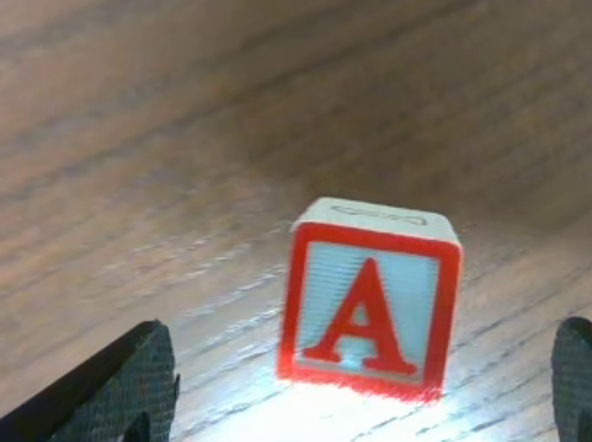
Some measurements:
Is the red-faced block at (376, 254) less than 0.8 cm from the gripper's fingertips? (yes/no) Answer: no
